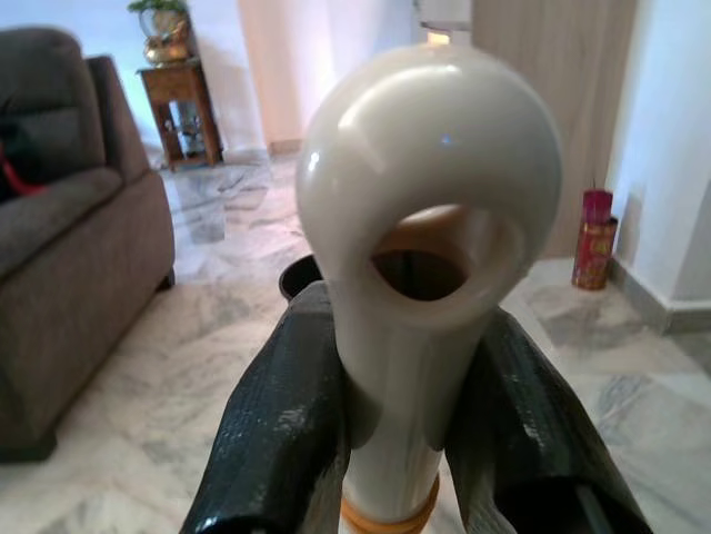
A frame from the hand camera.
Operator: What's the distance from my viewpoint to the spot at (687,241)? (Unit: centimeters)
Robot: 108 centimeters
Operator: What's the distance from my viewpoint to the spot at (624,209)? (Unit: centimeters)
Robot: 133 centimeters
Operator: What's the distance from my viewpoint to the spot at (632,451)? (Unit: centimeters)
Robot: 93 centimeters
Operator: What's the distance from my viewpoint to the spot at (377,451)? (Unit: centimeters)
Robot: 8 centimeters
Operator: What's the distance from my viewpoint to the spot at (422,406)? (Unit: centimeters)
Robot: 7 centimeters
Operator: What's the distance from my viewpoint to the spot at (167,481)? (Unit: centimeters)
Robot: 99 centimeters
